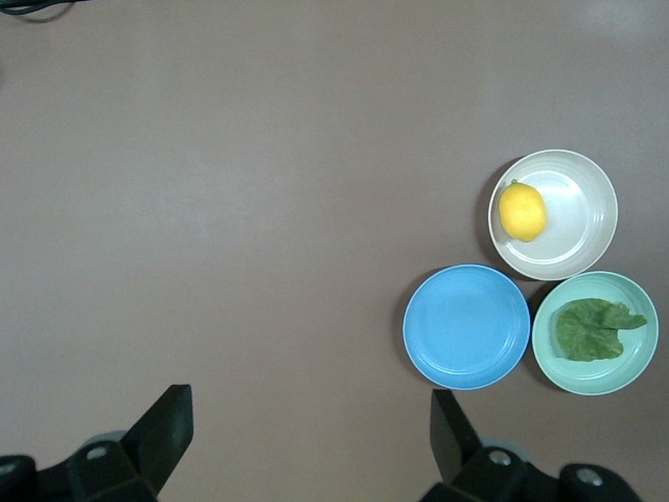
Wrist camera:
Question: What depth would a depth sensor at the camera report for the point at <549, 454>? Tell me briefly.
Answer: The camera is 666 millimeters from the point at <549, 454>.

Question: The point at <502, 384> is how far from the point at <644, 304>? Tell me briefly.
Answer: About 250 millimeters apart.

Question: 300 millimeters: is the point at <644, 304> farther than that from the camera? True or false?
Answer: True

